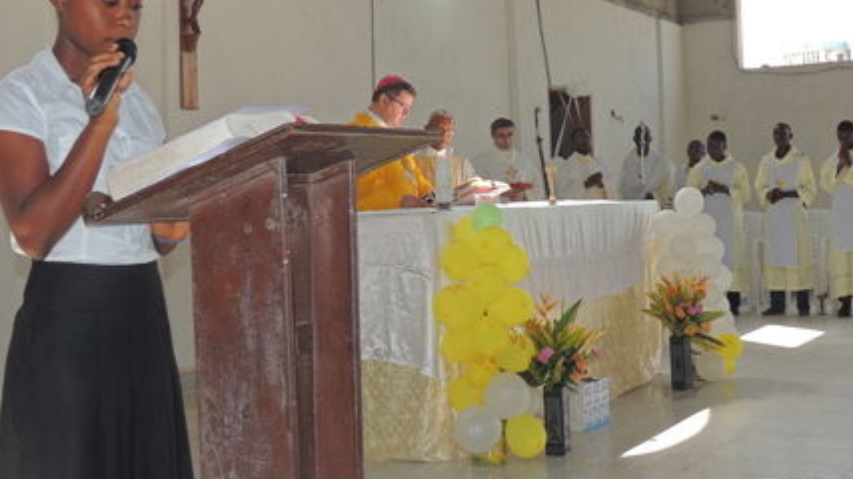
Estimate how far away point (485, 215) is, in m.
4.305
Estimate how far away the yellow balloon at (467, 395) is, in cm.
437.9
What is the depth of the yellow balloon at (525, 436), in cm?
445.7
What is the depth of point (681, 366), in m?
6.023
